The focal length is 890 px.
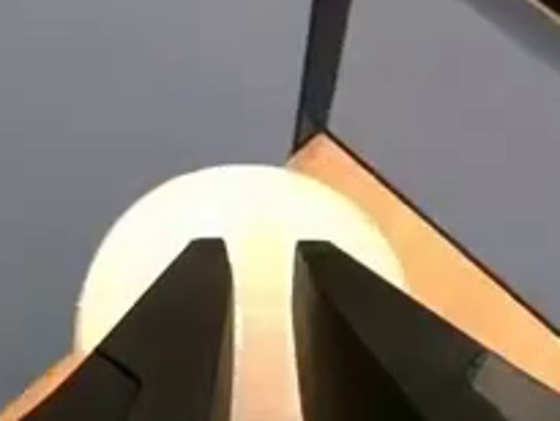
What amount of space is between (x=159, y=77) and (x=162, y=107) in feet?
0.036

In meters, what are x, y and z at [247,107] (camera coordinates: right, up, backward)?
(-0.010, 0.031, -0.264)

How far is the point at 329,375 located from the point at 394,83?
189mm

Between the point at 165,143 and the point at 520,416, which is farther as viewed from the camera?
the point at 165,143

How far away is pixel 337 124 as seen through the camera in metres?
0.263

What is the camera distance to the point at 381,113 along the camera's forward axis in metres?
0.265

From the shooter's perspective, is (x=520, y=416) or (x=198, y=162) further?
(x=198, y=162)

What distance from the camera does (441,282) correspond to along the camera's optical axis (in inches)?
7.79

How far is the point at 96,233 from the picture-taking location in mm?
245

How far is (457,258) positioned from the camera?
201mm

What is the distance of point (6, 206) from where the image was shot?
248 mm

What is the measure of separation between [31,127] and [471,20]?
0.140 metres

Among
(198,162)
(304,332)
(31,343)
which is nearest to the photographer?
(304,332)

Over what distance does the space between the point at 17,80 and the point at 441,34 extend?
0.433 ft

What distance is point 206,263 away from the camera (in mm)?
97

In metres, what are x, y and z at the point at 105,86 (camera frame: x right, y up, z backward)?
(-0.054, 0.038, -0.266)

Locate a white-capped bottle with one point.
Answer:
(241, 236)

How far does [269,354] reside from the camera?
11.6 cm
